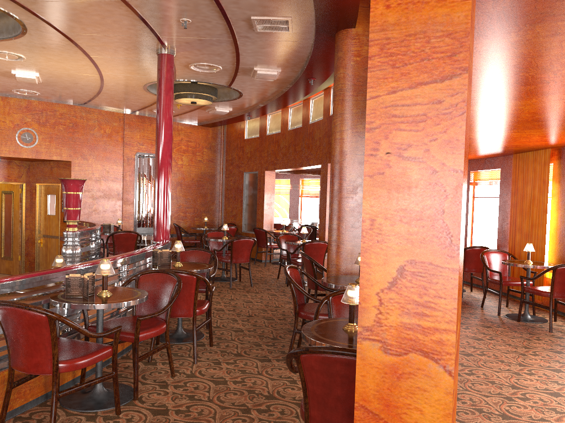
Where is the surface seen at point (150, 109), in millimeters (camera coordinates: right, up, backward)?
(-2725, 2261, -10133)

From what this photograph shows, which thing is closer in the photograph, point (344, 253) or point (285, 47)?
point (344, 253)

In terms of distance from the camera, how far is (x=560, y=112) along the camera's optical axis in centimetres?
419

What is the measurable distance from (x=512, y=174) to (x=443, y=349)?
7187 mm

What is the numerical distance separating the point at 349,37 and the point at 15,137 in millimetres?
7094

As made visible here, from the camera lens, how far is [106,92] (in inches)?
338

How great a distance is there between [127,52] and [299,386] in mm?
4634

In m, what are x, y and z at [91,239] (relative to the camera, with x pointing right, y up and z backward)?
(-3.04, -0.34, -7.79)

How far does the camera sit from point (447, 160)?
4.25 feet

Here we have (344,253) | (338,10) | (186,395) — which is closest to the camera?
(186,395)

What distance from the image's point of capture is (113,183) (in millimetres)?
10365

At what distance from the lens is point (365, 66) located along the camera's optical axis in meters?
4.89

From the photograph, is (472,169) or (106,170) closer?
(472,169)

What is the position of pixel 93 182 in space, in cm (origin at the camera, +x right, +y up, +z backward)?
(-388, 73, -1005)

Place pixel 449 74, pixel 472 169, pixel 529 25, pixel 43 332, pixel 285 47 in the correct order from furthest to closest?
pixel 472 169
pixel 285 47
pixel 43 332
pixel 529 25
pixel 449 74

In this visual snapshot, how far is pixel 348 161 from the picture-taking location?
4.93 meters

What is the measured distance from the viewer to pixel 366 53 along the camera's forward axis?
4.88 meters

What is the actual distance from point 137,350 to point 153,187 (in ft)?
26.8

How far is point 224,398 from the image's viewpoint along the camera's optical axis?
136 inches

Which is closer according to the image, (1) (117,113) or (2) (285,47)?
(2) (285,47)

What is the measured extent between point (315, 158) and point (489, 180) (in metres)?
3.01

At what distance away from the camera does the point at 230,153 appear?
12180 mm

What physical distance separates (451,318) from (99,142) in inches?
391
